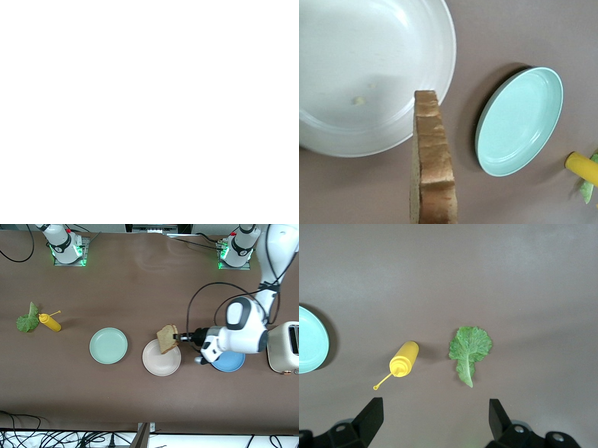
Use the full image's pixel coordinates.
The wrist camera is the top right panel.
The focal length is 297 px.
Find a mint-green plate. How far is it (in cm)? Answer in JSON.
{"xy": [520, 120], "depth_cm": 52.3}
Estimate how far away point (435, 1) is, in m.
0.315
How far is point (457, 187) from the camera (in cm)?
50.7
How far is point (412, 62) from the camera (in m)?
0.326
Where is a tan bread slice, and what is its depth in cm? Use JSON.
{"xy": [435, 174], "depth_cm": 14.0}
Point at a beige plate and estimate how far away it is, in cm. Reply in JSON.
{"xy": [323, 69], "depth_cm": 27.3}
